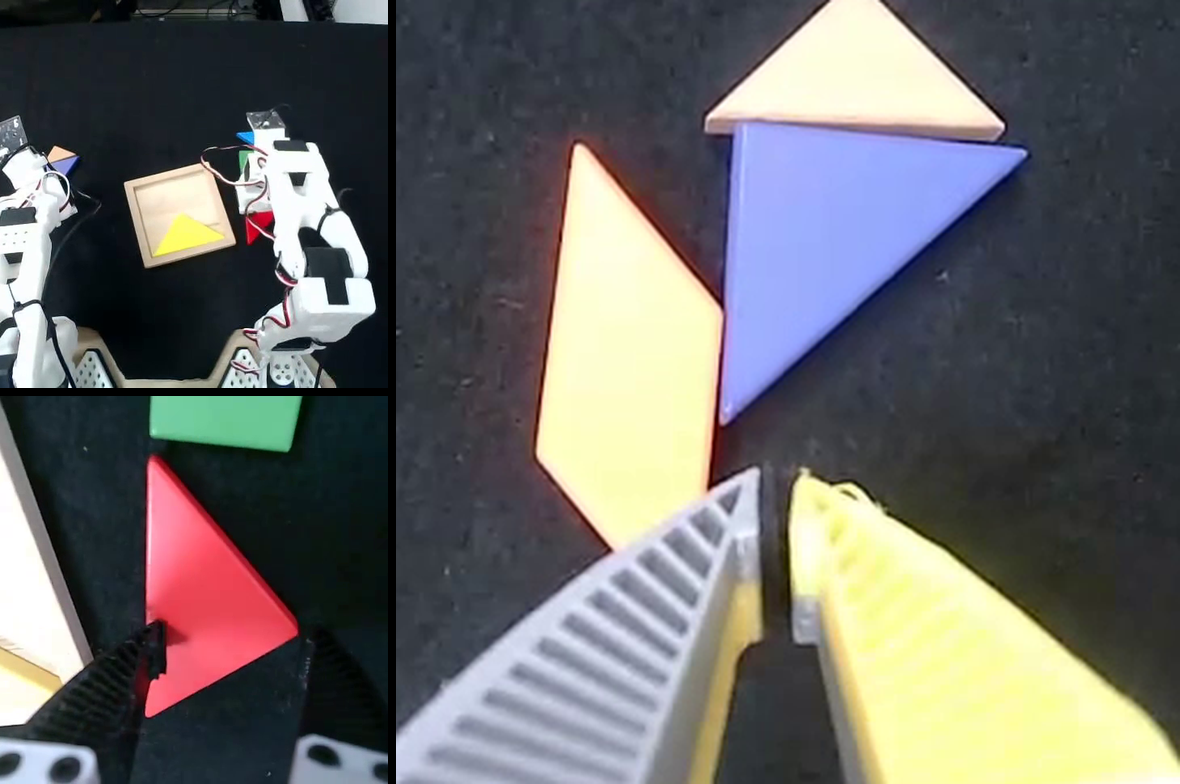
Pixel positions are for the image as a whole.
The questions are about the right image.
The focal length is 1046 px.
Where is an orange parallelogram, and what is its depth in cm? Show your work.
Location: (633, 356)
Endpoints: (550, 341), (716, 358)
Apparent size = √((716 - 550)² + (358 - 341)²) = 167 px
Physical size ≈ 2.6 cm
Distance from the camera = focal length · physical size / apparent size = 1046 · 2.6 / 167 = 16.3 cm
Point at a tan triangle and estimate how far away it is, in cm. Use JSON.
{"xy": [859, 72], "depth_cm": 16.9}
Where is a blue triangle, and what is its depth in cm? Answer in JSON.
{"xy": [823, 238], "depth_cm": 16.4}
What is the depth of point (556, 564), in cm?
15.7
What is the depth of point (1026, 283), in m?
0.17
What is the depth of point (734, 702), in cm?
15.8
